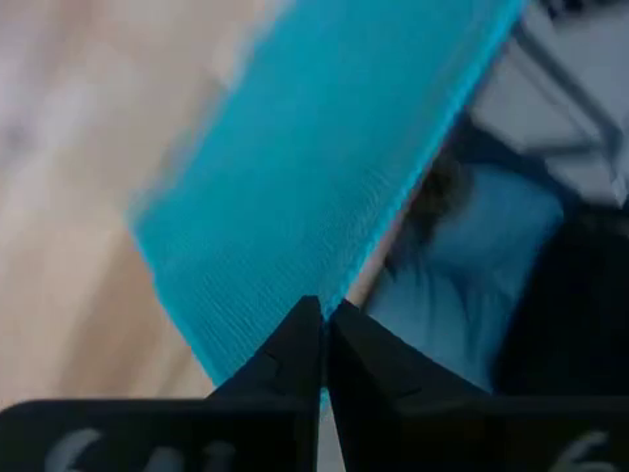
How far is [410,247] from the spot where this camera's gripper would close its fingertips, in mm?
370

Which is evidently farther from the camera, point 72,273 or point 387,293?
point 387,293

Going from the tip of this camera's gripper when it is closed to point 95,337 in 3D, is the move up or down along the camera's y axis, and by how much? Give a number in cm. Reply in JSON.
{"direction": "down", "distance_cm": 6.8}

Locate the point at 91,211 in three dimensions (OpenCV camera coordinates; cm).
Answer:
(-18.2, -2.0, 33.0)

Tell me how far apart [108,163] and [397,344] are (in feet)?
1.052

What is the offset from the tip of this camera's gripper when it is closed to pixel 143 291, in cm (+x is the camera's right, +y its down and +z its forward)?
(-15.1, 2.9, 25.0)

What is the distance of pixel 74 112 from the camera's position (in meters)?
0.313

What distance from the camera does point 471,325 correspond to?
500 millimetres

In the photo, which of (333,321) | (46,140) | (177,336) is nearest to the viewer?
(333,321)

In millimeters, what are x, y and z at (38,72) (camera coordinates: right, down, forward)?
(-206, -122, 298)

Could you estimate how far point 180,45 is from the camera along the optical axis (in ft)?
1.102

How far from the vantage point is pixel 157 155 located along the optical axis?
0.344 metres

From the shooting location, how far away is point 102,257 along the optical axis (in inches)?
13.40

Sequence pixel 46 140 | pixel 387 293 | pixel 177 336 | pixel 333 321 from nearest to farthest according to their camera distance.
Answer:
1. pixel 333 321
2. pixel 46 140
3. pixel 177 336
4. pixel 387 293

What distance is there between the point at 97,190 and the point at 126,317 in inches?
4.43

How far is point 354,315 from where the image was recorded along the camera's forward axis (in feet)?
0.300

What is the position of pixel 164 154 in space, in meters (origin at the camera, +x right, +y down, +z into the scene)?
(-0.126, -0.069, 0.346)

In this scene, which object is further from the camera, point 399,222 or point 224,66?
point 399,222

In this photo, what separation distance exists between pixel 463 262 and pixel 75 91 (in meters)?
0.415

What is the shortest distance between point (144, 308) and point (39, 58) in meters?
0.214

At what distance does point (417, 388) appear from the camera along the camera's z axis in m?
0.061

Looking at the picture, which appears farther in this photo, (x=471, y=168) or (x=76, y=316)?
(x=471, y=168)

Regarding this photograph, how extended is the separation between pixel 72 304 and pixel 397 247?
0.318 m

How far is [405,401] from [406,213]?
1.344ft

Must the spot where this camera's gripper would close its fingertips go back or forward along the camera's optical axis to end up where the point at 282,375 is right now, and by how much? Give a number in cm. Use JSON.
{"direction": "back", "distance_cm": 4.6}

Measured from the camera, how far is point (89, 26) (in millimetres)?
307

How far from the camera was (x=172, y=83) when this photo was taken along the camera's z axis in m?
0.339
